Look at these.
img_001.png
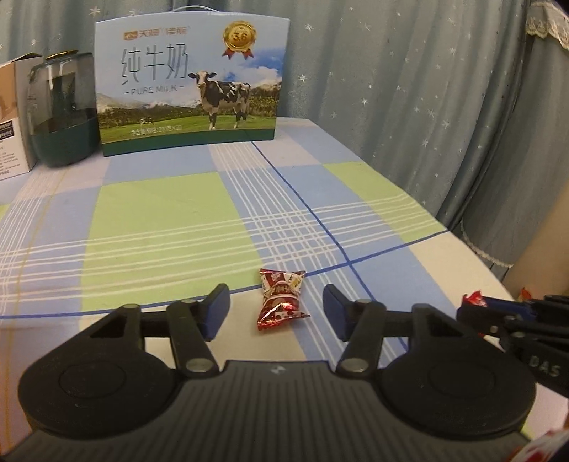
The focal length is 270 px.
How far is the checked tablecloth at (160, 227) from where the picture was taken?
Somewhere near 22.5 cm.

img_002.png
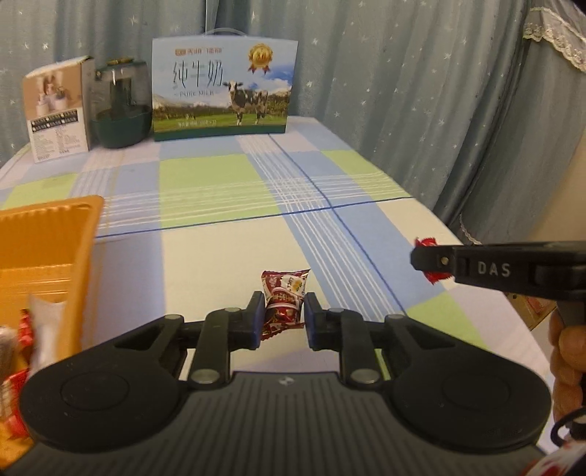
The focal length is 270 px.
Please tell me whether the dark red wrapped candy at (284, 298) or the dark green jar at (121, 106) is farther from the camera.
The dark green jar sits farther back.

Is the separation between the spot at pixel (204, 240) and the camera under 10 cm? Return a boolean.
false

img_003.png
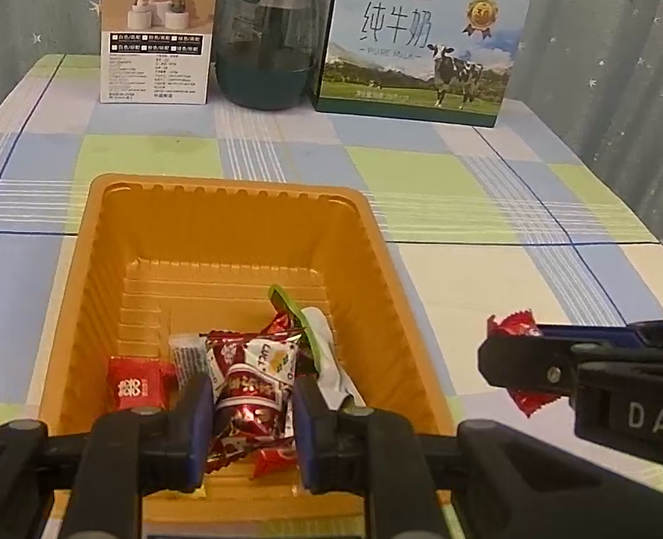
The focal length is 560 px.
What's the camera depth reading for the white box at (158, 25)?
58.2 cm.

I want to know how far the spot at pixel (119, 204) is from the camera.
Around 39.9 cm.

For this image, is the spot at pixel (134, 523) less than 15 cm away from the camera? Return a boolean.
true

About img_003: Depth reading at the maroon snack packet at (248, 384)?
Close to 15.3 cm.

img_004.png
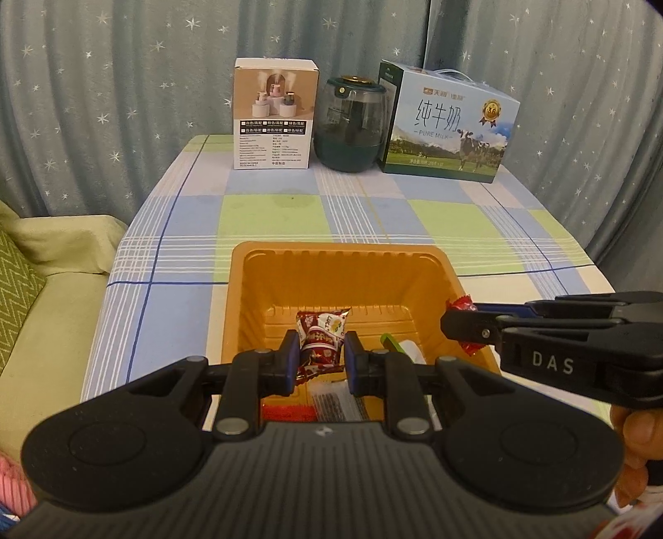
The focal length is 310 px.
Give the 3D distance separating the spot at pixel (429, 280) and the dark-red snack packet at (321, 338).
Around 19.3 cm.

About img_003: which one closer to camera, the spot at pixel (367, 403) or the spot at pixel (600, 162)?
The spot at pixel (367, 403) is nearer.

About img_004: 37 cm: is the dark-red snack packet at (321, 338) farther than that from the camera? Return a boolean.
false

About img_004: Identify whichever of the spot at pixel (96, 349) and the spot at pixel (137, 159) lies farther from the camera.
The spot at pixel (137, 159), I'd say.

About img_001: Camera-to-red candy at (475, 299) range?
15.1 cm, roughly.

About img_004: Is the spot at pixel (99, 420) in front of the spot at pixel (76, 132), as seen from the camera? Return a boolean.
true

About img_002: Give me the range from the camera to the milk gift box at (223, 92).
Depth: 45.8 cm.

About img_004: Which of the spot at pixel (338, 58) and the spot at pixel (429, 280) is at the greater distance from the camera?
It's the spot at pixel (338, 58).

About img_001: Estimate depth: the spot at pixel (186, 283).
I'd estimate 18.5 cm.

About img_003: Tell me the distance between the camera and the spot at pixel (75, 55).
I'd estimate 72.4 cm.

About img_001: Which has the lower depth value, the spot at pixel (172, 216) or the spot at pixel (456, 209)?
The spot at pixel (172, 216) is nearer.

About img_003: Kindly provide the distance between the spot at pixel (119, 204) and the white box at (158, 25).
Straight line: 29.9 cm.

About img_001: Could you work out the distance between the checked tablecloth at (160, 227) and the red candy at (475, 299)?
~26.9 cm

